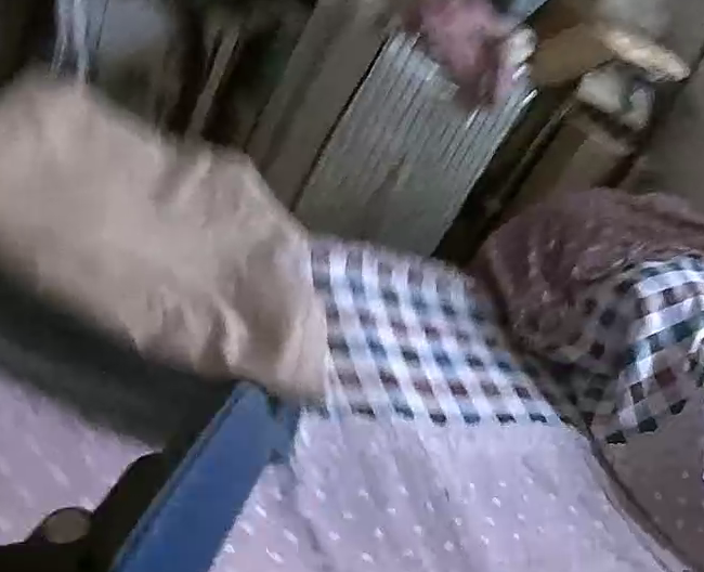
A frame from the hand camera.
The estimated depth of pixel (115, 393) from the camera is forty-six centimetres.
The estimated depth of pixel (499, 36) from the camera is one hundred seventeen centimetres.
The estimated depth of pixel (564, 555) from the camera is fifty-nine centimetres.
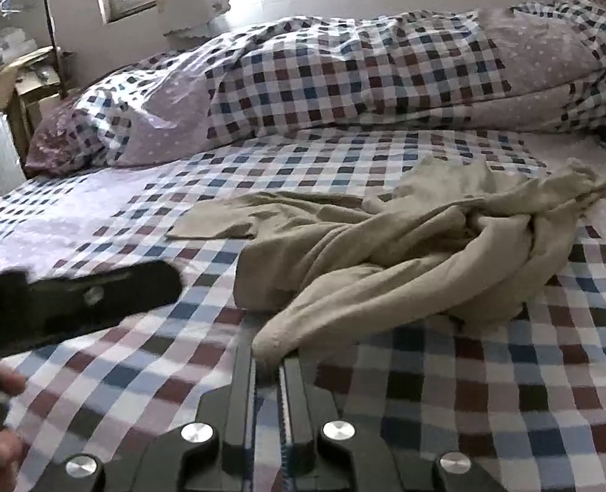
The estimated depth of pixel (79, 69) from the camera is one hundred thirty-five centimetres.
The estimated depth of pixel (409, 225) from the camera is twenty-four centimetres.
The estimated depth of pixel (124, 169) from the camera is seventy-eight centimetres.
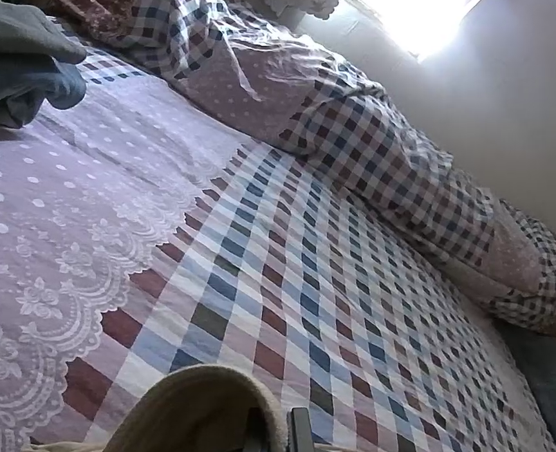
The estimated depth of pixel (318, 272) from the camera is forty-nine centimetres.
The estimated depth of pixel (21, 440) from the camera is twelve centimetres.
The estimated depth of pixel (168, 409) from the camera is eleven centimetres.
